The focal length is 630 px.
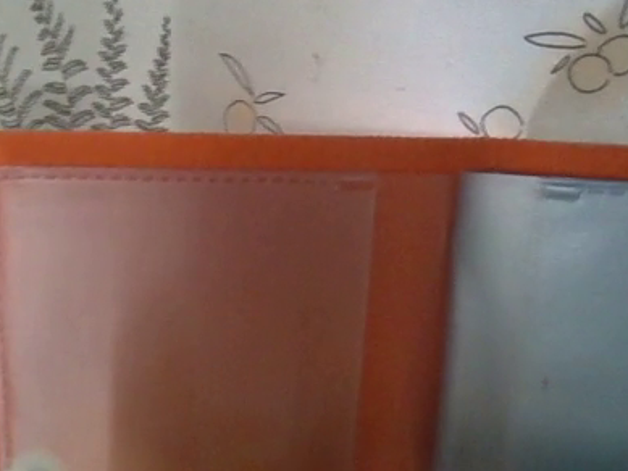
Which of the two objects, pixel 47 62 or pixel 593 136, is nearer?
pixel 593 136

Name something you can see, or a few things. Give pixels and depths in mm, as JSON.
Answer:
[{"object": "open card holder", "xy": [189, 326], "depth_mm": 86}]

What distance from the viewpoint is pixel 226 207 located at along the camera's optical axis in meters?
0.084

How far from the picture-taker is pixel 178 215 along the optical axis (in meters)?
0.083

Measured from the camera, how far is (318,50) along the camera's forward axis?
0.371 feet

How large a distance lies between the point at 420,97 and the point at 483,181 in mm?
20

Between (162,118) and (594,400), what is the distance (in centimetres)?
10.2

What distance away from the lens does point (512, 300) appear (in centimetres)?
8.9

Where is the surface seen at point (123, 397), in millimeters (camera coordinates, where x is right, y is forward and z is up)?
(-27, 86, -23)

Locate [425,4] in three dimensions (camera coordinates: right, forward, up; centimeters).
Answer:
(1.7, 10.1, 3.5)

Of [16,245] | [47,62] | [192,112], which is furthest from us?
[47,62]

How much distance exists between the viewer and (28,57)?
17.3 cm

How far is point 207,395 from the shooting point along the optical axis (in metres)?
0.088

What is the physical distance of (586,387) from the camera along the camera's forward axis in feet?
0.278

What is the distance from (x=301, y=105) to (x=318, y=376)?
0.051 meters

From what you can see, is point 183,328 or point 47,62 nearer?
point 183,328

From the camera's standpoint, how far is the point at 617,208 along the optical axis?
0.081 meters

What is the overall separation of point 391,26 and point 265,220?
0.134ft
